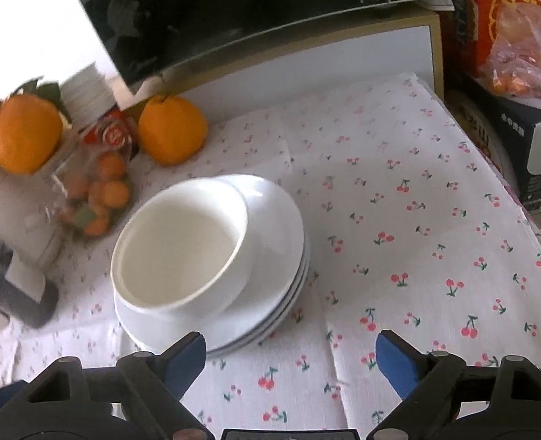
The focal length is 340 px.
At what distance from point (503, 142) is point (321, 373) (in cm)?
55.1

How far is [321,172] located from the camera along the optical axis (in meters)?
0.354

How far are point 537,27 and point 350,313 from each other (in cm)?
58.4

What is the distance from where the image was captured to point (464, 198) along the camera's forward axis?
27.2 cm

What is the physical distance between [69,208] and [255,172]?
24.1cm

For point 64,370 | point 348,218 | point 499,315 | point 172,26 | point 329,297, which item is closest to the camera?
point 64,370

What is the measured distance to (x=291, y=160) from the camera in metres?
0.383

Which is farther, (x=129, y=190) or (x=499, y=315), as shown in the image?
(x=129, y=190)

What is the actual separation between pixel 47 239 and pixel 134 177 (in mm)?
154

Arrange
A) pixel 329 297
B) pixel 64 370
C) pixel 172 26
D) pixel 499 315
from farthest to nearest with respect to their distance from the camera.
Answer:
pixel 172 26
pixel 329 297
pixel 499 315
pixel 64 370

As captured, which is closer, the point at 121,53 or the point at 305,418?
the point at 305,418

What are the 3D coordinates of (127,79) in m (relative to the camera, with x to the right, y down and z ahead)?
(-0.193, -0.193, 0.408)

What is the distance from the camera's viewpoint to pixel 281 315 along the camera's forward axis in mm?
226

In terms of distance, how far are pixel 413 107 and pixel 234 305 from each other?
0.320 m

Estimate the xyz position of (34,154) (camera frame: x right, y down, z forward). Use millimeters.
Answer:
(-266, -80, 314)

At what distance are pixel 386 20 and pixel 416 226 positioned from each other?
33.5 cm

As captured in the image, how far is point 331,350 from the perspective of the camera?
22.7cm

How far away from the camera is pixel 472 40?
50.6 cm

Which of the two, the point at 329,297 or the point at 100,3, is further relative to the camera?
the point at 100,3

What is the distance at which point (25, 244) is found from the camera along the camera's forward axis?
0.361 m

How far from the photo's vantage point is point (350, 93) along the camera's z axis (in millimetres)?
451

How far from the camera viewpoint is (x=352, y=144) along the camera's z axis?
0.373 m

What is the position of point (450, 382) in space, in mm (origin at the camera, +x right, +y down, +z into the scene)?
(43, 38, 67)
